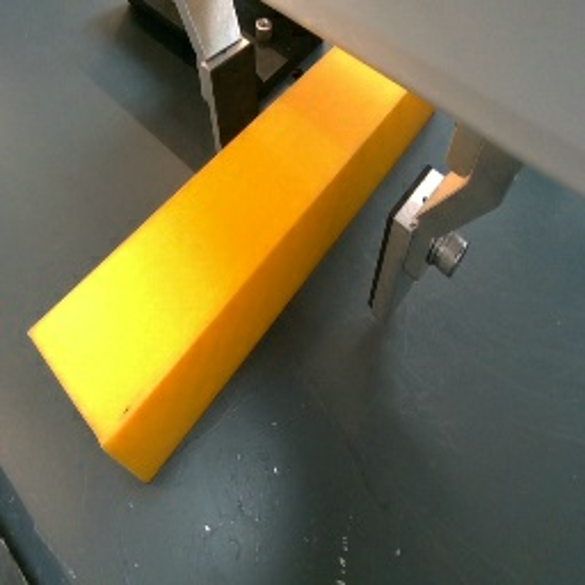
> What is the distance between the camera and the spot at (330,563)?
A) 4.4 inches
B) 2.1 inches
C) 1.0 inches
A
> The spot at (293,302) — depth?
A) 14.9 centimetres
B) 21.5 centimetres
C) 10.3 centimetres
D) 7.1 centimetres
A
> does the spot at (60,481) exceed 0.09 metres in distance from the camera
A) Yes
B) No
A
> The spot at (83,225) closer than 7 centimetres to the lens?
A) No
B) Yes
A
